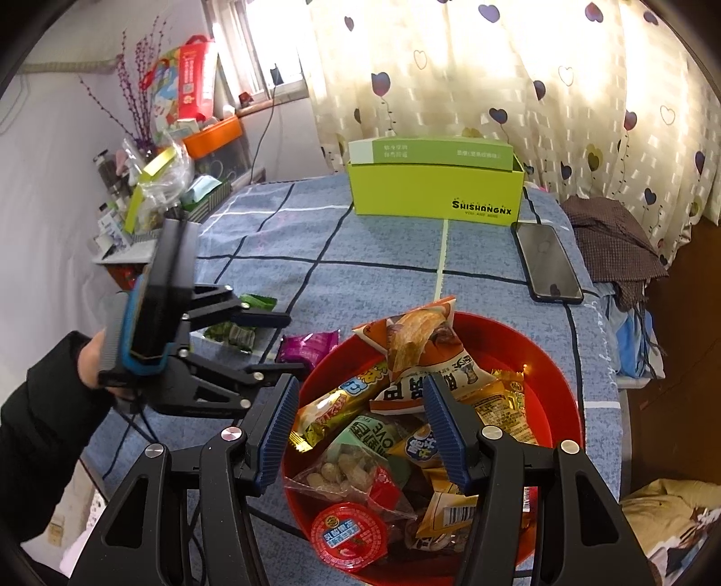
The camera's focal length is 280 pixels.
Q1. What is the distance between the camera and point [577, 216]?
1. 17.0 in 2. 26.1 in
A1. 1

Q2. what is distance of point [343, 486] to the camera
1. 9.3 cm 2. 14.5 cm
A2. 2

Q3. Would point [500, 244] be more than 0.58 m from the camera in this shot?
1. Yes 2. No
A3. 2

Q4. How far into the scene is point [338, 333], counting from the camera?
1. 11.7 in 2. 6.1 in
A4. 1

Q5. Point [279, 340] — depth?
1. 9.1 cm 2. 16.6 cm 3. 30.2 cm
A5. 3

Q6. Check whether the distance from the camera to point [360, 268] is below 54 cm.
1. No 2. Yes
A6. 2

